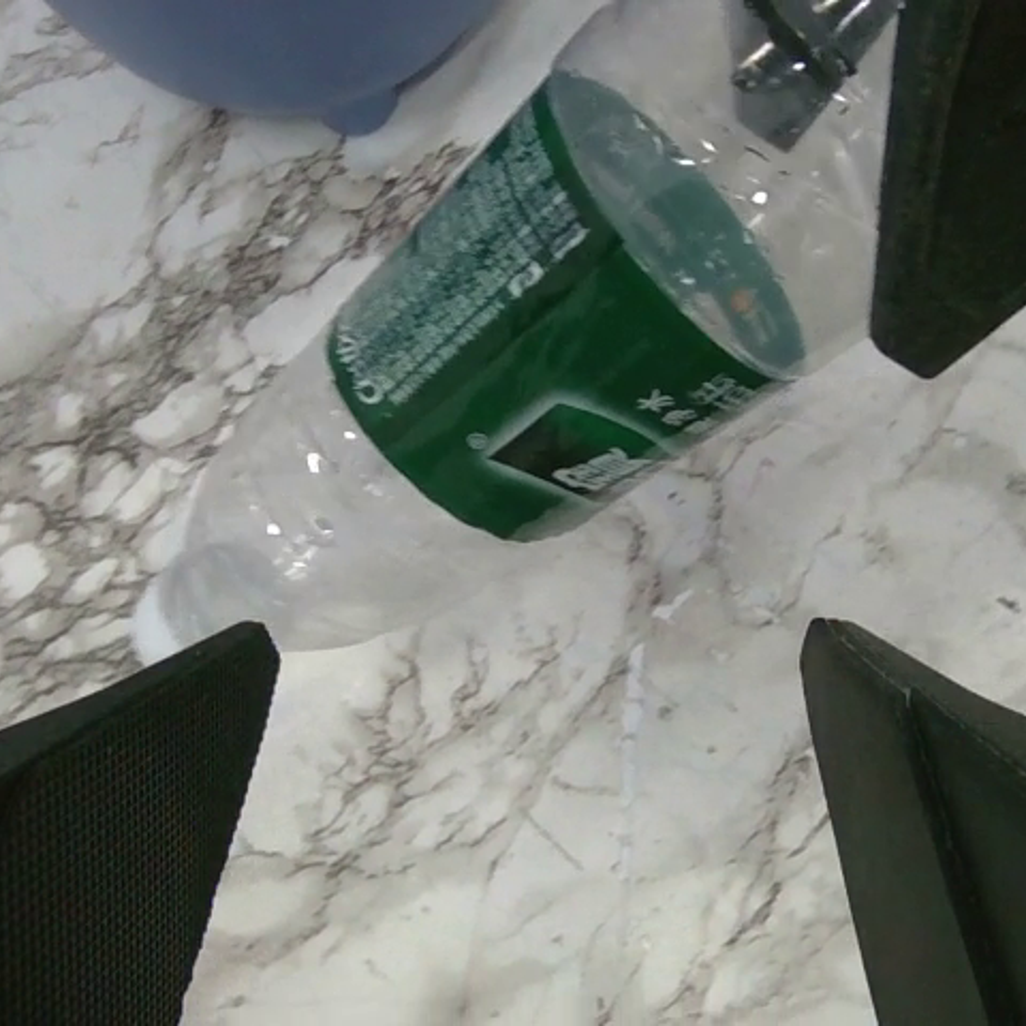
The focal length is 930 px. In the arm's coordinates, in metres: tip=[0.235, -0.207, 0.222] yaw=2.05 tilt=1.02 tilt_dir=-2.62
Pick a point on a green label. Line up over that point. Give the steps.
Green label: pixel (537, 375)
Where the gripper would land: (601, 649)
Offset right in the picture ≈ 0.002 m
Offset up in the picture ≈ 0.038 m
Picture right, in the arm's axes = (cos(yaw), sin(yaw)) = (cos(2.05), sin(2.05)) = (-0.461, 0.887)
Picture up, in the arm's axes = (-sin(yaw), cos(yaw)) = (-0.887, -0.461)
Move = offset right * picture right + offset up * picture up = 0.002 * (-0.461, 0.887) + 0.038 * (-0.887, -0.461) = (-0.035, -0.016) m
Goal = tip + move = (0.235, -0.207) + (-0.035, -0.016) = (0.200, -0.223) m
Length of the move = sqrt((-0.035)^2 + (-0.016)^2) = 0.038 m
Lined up before the move (within 0.02 m)? 0.038 >= 0.02, so no
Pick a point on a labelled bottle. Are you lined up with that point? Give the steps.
Labelled bottle: pixel (627, 278)
Where the gripper would land: (601, 649)
Offset right in the picture ≈ 0.016 m
Offset up in the picture ≈ 0.048 m
Picture right, in the arm's axes = (cos(yaw), sin(yaw)) = (cos(2.05), sin(2.05)) = (-0.461, 0.887)
Picture up, in the arm's axes = (-sin(yaw), cos(yaw)) = (-0.887, -0.461)
Move = offset right * picture right + offset up * picture up = 0.016 * (-0.461, 0.887) + 0.048 * (-0.887, -0.461) = (-0.050, -0.008) m
Goal = tip + move = (0.235, -0.207) + (-0.050, -0.008) = (0.185, -0.215) m
Length of the move = sqrt((-0.050)^2 + (-0.008)^2) = 0.051 m
Lined up (within 0.02 m)? 0.051 >= 0.02, so no
